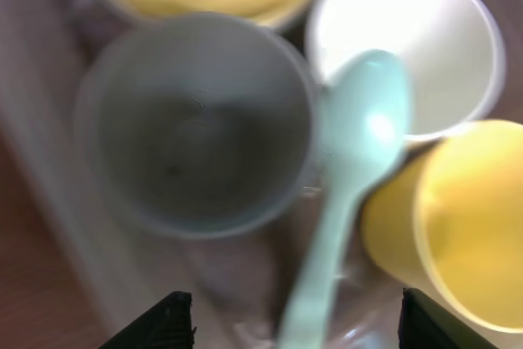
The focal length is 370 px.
- Flicking between left and right images of a stereo camera here, which would appear to jump more: the cup at column 198, row 129 or the light blue spoon at column 367, row 104?
= the light blue spoon
- Counting items across the picture from one side, which side, right or left, should you count from for the cup at column 198, row 129 to be counted after the light blue spoon at column 367, row 104?
= right
- When pixel columns are numbered from the right, which object has the smaller column index, the cup at column 198, row 129 or the light blue spoon at column 367, row 104?
= the light blue spoon
- If the image were cropped to keep only x >= width / 2, would the yellow bowl at column 482, row 220 be cut out?
= no
- In a re-render with exponential distance fog, which would show weaker contrast, the light blue spoon at column 367, row 104 or the cup at column 198, row 129?
= the cup
